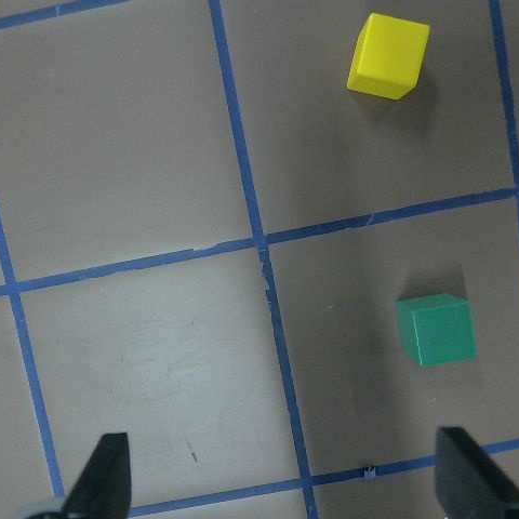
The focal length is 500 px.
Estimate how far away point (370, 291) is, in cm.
46.9
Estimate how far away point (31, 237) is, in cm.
47.0
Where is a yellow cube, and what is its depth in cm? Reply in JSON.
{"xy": [391, 43], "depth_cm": 39.8}
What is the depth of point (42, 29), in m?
0.452
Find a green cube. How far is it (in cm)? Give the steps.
Position in the image: (437, 332)
Edge pixels: (400, 335), (472, 324)
Span in pixels = √((472 - 400)² + (335 - 324)²) = 73 px
Actual span ≈ 6.2 cm
Distance from the camera = focal length × actual span / span in pixels = 500 × 6.2 / 73 = 42.5 cm
